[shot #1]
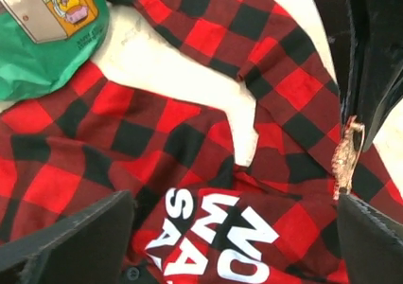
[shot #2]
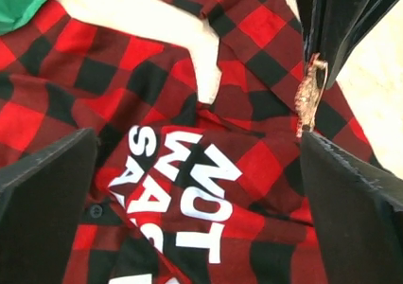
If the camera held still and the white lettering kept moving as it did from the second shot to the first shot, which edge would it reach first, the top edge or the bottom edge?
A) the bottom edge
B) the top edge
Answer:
A
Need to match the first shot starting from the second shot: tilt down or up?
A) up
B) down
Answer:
A
